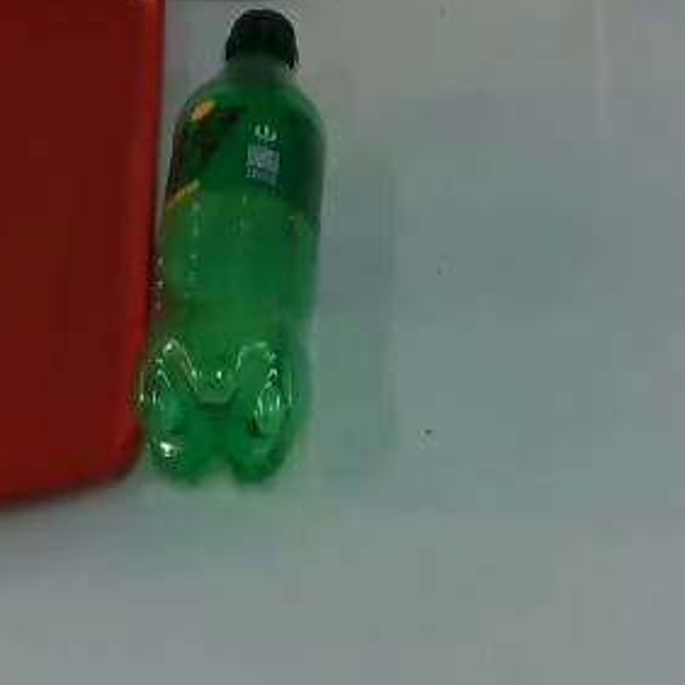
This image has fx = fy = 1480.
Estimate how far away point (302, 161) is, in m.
0.548
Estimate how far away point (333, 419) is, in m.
0.533
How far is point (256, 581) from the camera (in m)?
0.488
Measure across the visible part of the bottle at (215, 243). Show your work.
Real size ≈ 5.8 cm
Edges: (157, 240), (318, 249)
Apparent size = √((318 − 157)² + (249 − 240)²) = 161 px
